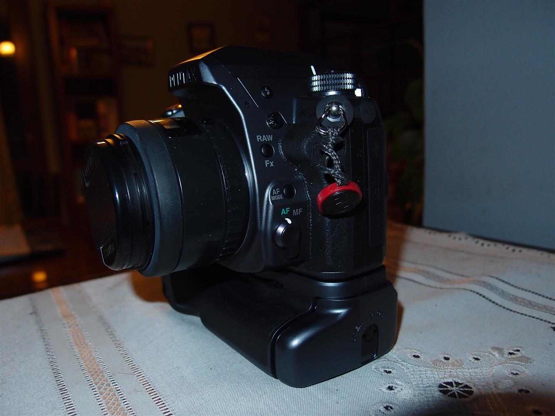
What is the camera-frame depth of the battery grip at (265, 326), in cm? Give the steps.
Edge pixels: (164, 295), (397, 298)
Actual size across the view ≈ 12.7 cm
Size in pixels = √((397 - 164)² + (298 - 295)²) = 233 px
Focal length ≈ 450 px
Distance from the camera = focal length × actual size / size in pixels = 450 × 12.7 / 233 = 24.5 cm
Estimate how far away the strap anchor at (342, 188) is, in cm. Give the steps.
Edge pixels: (339, 103), (339, 216)
Actual size across the view ≈ 4.3 cm
Size in pixels = 216 - 103 = 113 px
Distance from the camera = focal length × actual size / size in pixels = 450 × 4.3 / 113 = 17.1 cm
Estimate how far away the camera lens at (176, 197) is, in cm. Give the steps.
Edge pixels: (83, 194), (248, 194)
Actual size across the view ≈ 7.0 cm
Size in pixels = 248 - 83 = 165 px
Distance from the camera = focal length × actual size / size in pixels = 450 × 7.0 / 165 = 19.1 cm
